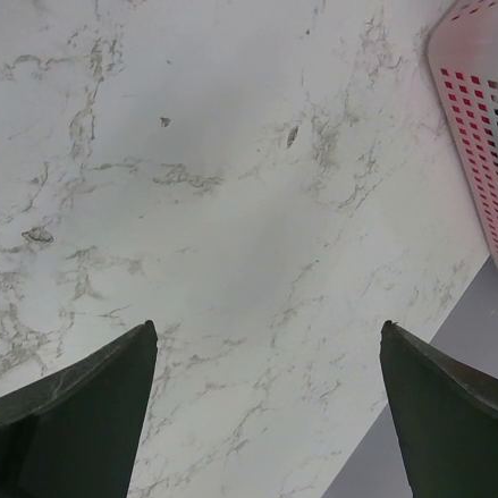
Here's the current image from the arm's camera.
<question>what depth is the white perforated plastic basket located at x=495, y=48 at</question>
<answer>About 9.5 in from the camera.</answer>
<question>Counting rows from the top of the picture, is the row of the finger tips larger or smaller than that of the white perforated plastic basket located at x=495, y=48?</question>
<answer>The row number is larger for the finger tips.</answer>
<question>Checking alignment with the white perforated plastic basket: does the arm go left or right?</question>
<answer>The white perforated plastic basket? right.</answer>
